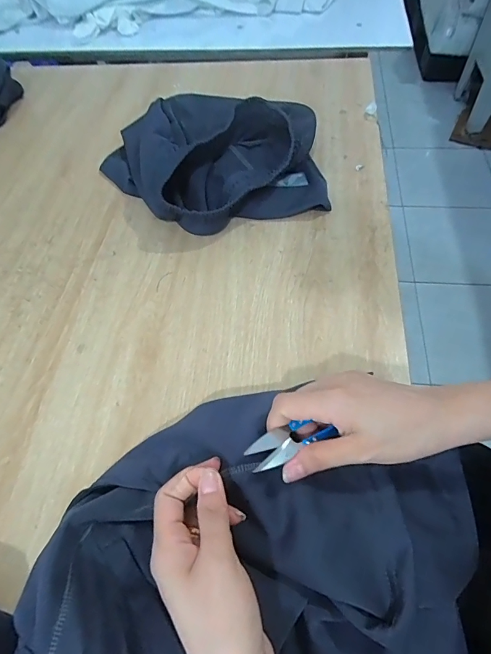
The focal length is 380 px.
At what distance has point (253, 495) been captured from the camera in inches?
10.94

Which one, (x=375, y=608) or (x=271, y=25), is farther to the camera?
(x=271, y=25)

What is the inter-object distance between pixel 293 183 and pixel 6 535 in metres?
0.476

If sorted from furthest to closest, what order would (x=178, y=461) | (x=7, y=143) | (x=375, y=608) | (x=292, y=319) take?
(x=7, y=143) → (x=292, y=319) → (x=178, y=461) → (x=375, y=608)

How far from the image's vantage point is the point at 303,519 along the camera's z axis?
277mm

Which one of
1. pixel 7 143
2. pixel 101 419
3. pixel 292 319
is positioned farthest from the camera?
pixel 7 143

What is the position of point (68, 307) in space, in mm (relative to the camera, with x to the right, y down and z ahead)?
(-202, -22, 440)

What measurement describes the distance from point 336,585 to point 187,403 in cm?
19.1

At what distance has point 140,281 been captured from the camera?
45.3cm

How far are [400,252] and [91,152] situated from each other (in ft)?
3.967

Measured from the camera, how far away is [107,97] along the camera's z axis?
0.685m

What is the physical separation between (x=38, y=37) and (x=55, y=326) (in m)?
0.756

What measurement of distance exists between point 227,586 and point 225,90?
0.715m

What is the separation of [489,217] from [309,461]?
1.656m

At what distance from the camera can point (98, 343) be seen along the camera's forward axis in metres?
0.414

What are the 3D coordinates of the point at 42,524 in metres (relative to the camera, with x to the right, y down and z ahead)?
(-0.170, 0.166, 0.325)

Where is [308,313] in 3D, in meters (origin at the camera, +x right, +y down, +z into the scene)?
(0.069, -0.015, 0.415)

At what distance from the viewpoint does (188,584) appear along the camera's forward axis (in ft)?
0.701

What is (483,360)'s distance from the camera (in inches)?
48.63

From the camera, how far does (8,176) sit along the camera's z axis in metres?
0.572

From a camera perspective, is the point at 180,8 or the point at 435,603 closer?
the point at 435,603

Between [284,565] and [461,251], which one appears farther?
[461,251]

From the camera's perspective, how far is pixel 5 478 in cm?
34.6
